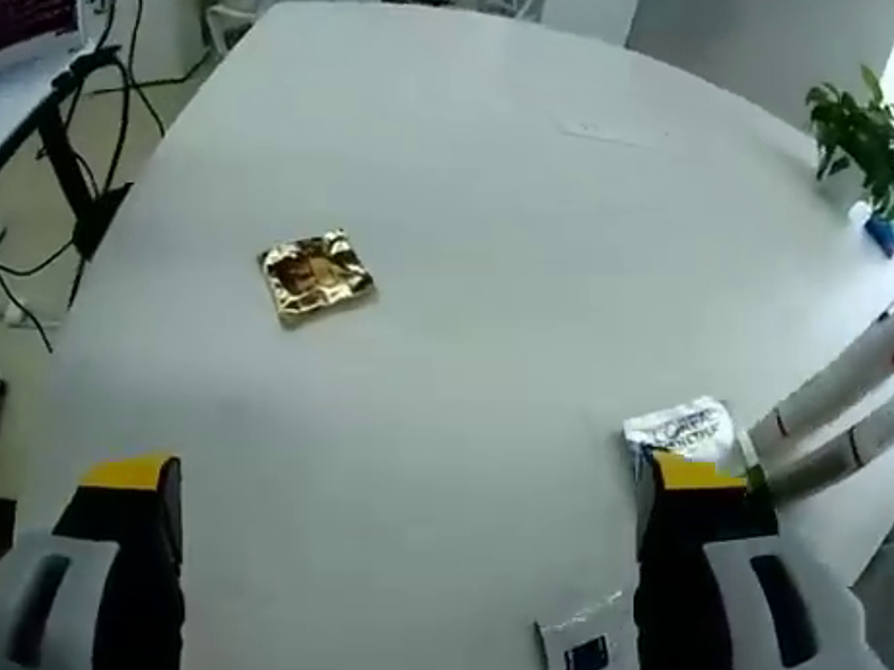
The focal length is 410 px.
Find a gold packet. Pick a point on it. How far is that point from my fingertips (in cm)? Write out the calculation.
Where the fingertips would meet: at (404, 433), depth: about 12.4 cm
Gold packet: at (315, 274), depth: about 26.0 cm
Ahead = object depth - fingertip depth = 26.0 - 12.4 = 13.6 cm
Right of the fingertips: about -6.0 cm
Down from the fingertips: about -5.1 cm
Total distance = sqrt(ahead^2 + right^2 + down^2) = sqrt(13.6^2 + (-6.0)^2 + (-5.1)^2) = 15.7 cm
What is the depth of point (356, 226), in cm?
29.7
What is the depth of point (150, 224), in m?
0.275
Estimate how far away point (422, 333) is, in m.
0.243
